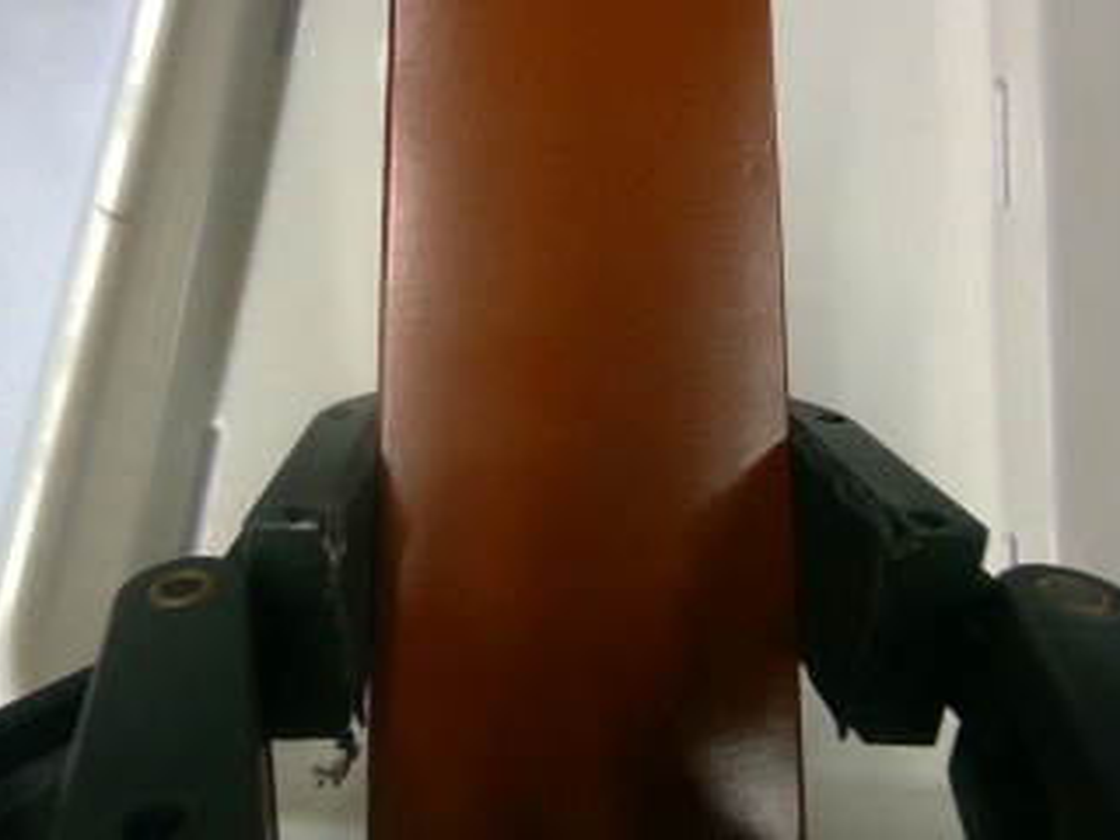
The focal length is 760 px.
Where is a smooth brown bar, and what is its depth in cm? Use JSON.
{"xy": [586, 694], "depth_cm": 7.3}
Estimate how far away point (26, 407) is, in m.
0.143
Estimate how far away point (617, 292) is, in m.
0.078
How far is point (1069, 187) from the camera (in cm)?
17.8
